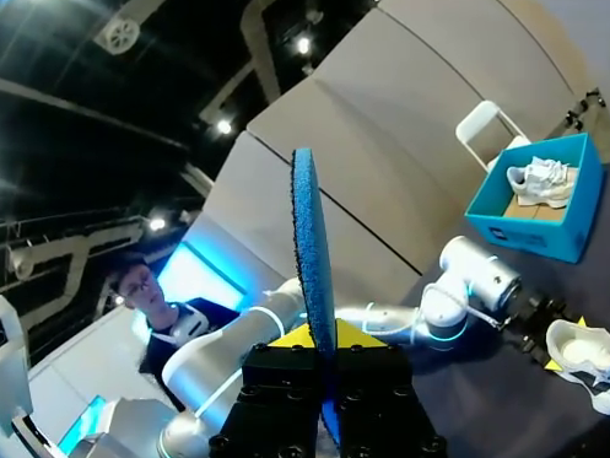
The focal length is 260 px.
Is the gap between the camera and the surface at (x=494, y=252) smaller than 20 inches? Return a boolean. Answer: false
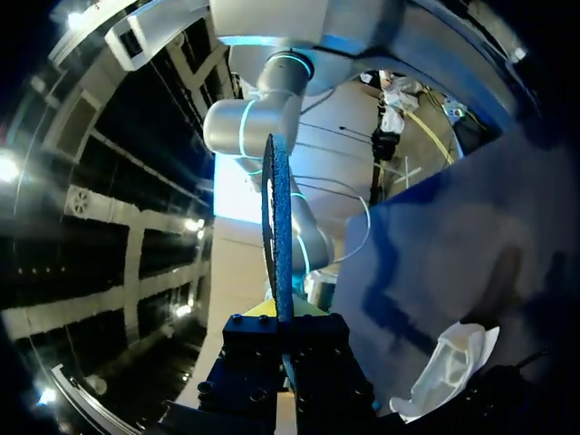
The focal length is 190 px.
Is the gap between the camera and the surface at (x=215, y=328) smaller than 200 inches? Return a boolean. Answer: true
